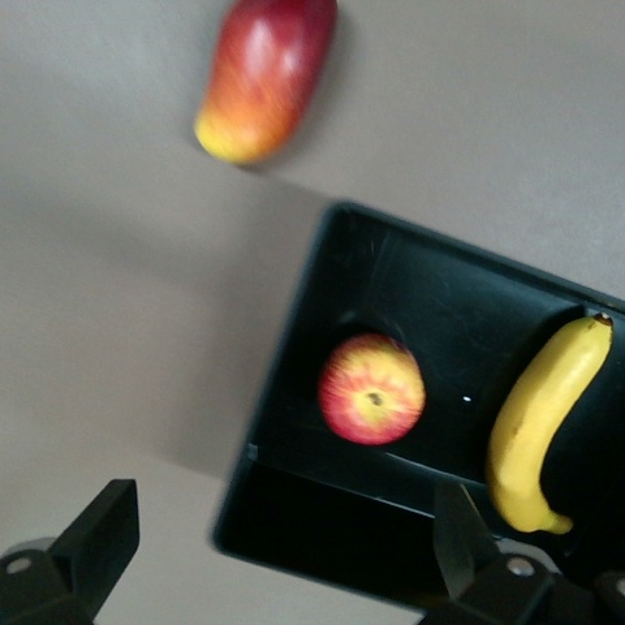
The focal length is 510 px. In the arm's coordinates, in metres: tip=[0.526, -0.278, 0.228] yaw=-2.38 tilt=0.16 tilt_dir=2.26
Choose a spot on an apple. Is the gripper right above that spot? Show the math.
Apple: at (371, 389)
Spot straight below the gripper: (307, 323)
Offset right in the image ≈ 0.043 m
Offset up in the image ≈ -0.026 m
Image right, in the arm's axes = (cos(yaw), sin(yaw)) = (cos(-2.38), sin(-2.38)) = (-0.724, -0.690)
Image up, in the arm's axes = (-sin(yaw), cos(yaw)) = (0.690, -0.724)
Move = offset right · image right + offset up · image up = 0.043 · (-0.724, -0.690) + (-0.026) · (0.690, -0.724) = (-0.049, -0.011) m
Target = tip + move = (0.526, -0.278) + (-0.049, -0.011) = (0.477, -0.289) m
Length of the move = √((-0.049)² + (-0.011)²) = 0.050 m
Lined up (within 0.02 m)? 0.050 ≥ 0.02, so no
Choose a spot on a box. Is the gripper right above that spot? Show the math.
Box: at (418, 288)
Spot straight below the gripper: (307, 323)
Offset right in the image ≈ 0.084 m
Offset up in the image ≈ 0.027 m
Image right, in the arm's axes = (cos(yaw), sin(yaw)) = (cos(-2.38), sin(-2.38)) = (-0.724, -0.690)
Image up, in the arm's axes = (-sin(yaw), cos(yaw)) = (0.690, -0.724)
Move = offset right · image right + offset up · image up = 0.084 · (-0.724, -0.690) + 0.027 · (0.690, -0.724) = (-0.042, -0.078) m
Target = tip + move = (0.526, -0.278) + (-0.042, -0.078) = (0.484, -0.356) m
Length of the move = √((-0.042)² + (-0.078)²) = 0.089 m
Lined up (within 0.02 m)? 0.089 ≥ 0.02, so no
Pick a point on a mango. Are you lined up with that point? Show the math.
Mango: at (267, 73)
Spot straight below the gripper: (307, 323)
Offset right in the image ≈ -0.017 m
Offset up in the image ≈ 0.166 m
Image right, in the arm's axes = (cos(yaw), sin(yaw)) = (cos(-2.38), sin(-2.38)) = (-0.724, -0.690)
Image up, in the arm's axes = (-sin(yaw), cos(yaw)) = (0.690, -0.724)
Move = offset right · image right + offset up · image up = -0.017 · (-0.724, -0.690) + 0.166 · (0.690, -0.724) = (0.127, -0.108) m
Target = tip + move = (0.526, -0.278) + (0.127, -0.108) = (0.653, -0.386) m
Length of the move = √(0.127² + (-0.108)²) = 0.167 m
Lined up (within 0.02 m)? 0.167 ≥ 0.02, so no
